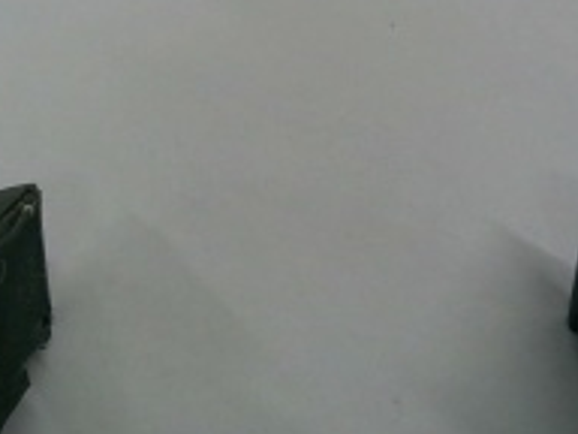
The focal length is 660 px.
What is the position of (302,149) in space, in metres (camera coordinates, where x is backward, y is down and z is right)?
(-0.120, -0.013, 0.002)

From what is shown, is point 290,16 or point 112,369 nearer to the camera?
point 112,369

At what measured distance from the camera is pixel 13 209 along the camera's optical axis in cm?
8.1

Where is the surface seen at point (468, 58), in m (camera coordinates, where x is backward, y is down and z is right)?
(-0.130, -0.031, 0.035)

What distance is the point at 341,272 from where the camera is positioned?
11.1 centimetres

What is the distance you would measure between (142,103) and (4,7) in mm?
40

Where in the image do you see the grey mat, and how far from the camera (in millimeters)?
(266,4), 134 millimeters

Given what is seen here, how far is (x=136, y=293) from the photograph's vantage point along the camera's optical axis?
0.11m

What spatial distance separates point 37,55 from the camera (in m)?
0.13

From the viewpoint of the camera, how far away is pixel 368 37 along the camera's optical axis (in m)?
0.13

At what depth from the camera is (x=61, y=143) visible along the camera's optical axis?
119 millimetres

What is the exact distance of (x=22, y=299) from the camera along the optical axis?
81 mm

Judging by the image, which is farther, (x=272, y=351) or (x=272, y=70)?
(x=272, y=70)

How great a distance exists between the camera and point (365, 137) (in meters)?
0.12

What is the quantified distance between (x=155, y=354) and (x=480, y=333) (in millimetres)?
52

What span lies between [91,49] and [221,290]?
5.7cm

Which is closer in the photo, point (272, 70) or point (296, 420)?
point (296, 420)

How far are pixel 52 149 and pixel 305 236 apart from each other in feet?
0.16
